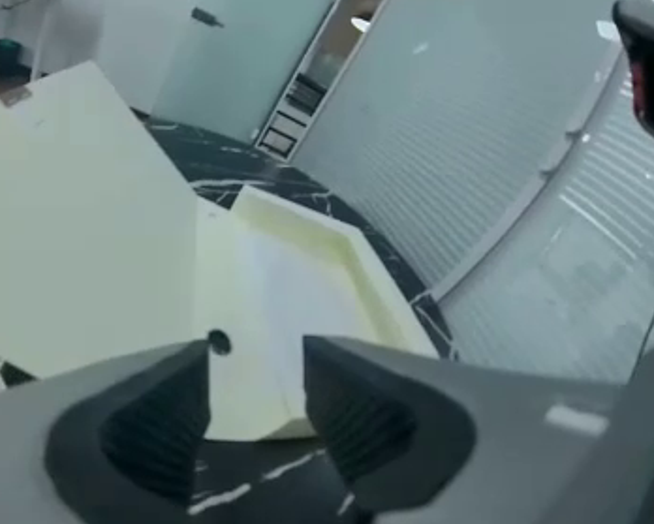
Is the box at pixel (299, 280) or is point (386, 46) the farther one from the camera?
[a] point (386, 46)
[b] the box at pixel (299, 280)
[a]

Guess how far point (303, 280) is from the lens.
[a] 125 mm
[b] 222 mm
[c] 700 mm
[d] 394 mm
[d]

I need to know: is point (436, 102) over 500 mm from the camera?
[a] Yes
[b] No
[a]

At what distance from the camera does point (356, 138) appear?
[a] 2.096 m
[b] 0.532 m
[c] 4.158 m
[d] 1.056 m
[d]

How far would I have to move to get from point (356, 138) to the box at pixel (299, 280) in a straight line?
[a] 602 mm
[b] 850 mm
[b]

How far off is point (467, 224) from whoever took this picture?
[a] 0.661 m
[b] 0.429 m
[a]

